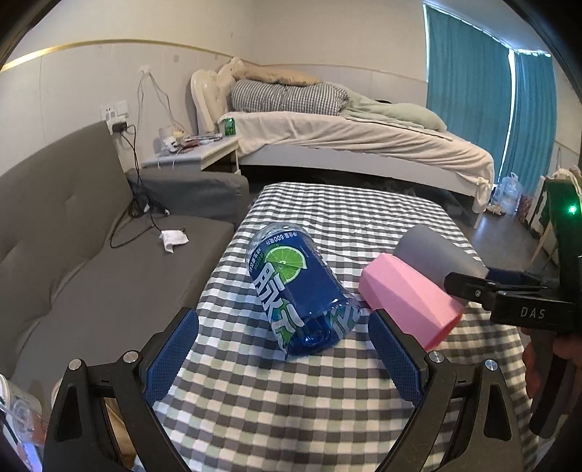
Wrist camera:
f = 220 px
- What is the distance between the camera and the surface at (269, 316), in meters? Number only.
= 0.169
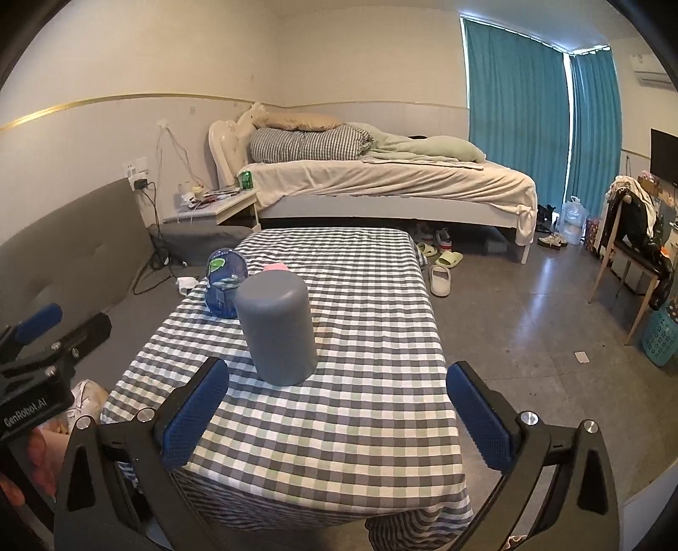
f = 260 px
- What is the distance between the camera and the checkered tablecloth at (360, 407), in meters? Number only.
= 0.228
